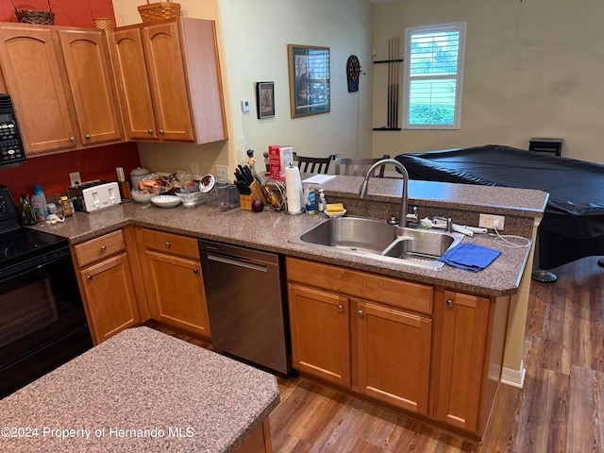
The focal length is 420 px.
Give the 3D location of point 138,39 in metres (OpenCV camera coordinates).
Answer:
(-1.08, -1.24, 2.80)

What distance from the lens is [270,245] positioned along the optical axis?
2213 mm

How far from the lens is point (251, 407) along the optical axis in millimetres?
1064

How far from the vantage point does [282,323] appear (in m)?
2.35

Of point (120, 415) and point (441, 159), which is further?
point (441, 159)

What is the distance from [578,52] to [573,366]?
4578 millimetres

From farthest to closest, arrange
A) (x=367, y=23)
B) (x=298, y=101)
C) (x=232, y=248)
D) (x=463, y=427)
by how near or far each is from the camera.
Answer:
(x=367, y=23) → (x=298, y=101) → (x=232, y=248) → (x=463, y=427)

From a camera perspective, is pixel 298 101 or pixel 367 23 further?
pixel 367 23

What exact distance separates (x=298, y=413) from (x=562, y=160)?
367cm

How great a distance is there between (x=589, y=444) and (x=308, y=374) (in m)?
1.42

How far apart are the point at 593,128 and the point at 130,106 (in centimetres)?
563

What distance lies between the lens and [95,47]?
2.86 m

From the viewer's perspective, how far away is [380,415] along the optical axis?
225 cm

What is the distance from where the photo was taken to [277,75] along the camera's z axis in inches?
159

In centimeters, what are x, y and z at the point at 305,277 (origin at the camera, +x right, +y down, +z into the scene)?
(2, 27, 220)

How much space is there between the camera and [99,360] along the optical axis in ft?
4.15

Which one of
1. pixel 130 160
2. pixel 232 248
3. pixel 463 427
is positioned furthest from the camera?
pixel 130 160

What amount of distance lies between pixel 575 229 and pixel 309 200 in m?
1.92

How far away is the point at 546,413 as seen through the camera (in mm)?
2205

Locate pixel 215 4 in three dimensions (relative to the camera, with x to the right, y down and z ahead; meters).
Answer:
(-0.57, -1.46, 2.80)

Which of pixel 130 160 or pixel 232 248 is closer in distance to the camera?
pixel 232 248

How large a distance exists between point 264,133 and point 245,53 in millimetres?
714

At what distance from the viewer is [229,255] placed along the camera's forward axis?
2.41 meters
